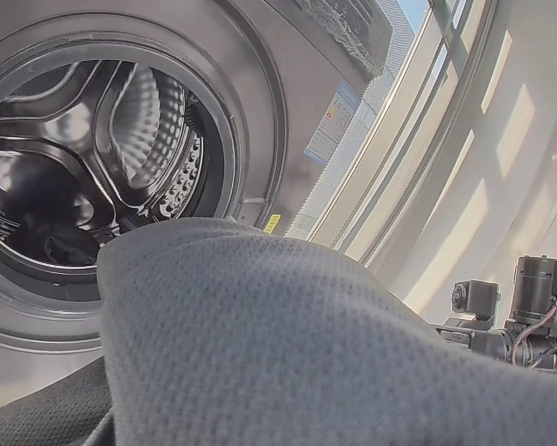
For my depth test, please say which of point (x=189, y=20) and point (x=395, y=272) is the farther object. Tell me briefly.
The more distant is point (x=395, y=272).
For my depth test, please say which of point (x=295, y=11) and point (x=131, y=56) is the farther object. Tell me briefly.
The more distant is point (x=295, y=11).
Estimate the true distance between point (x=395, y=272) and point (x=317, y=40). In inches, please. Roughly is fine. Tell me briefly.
I'd say 95 in.
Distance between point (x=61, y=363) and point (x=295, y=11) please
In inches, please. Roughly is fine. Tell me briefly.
Roughly 21 in in a straight line.
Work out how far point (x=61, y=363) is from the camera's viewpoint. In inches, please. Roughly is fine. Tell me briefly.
About 13 in from the camera.
